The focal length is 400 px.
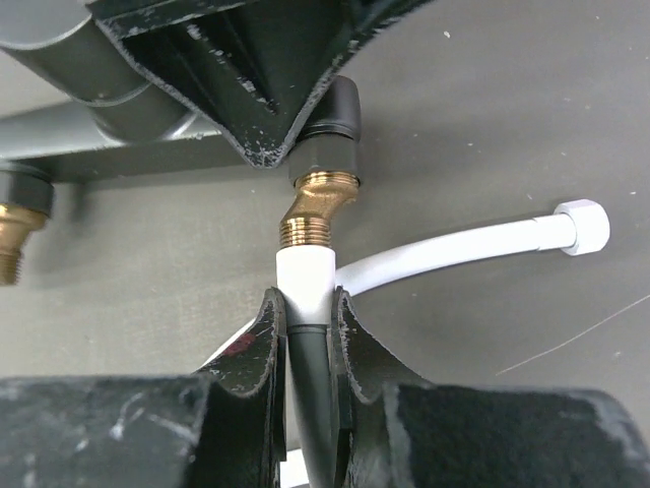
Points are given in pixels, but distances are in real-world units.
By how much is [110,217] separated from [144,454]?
20.3 cm

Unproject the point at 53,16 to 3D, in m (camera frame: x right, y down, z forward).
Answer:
(-0.079, -0.067, 0.115)

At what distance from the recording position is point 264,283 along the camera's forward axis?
19.7 centimetres

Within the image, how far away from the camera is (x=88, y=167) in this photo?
0.186 meters

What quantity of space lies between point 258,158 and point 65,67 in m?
0.069

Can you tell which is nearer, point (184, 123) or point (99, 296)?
point (184, 123)

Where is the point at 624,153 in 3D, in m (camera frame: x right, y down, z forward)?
(0.149, -0.047, 0.195)

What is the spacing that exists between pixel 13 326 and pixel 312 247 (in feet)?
0.563

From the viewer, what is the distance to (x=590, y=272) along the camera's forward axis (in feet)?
0.613

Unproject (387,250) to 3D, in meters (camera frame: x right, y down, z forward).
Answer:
(0.031, 0.002, 0.195)

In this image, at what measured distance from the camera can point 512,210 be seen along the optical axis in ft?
0.637

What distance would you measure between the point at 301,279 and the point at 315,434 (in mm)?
53

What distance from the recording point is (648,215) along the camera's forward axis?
7.46 inches

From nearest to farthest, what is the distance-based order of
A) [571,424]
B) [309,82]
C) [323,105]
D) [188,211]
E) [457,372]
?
[571,424] < [309,82] < [323,105] < [457,372] < [188,211]

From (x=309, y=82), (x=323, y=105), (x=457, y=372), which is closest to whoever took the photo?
(x=309, y=82)

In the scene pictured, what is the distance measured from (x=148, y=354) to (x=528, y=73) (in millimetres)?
241

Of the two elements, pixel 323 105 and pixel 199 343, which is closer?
pixel 323 105

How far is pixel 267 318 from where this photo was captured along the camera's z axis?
0.395 ft

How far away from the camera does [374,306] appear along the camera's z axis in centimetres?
19.1

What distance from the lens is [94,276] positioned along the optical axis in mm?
204

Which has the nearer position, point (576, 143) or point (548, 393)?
point (548, 393)

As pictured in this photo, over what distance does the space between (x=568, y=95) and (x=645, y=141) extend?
0.043 metres

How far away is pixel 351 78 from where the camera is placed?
8.32 inches
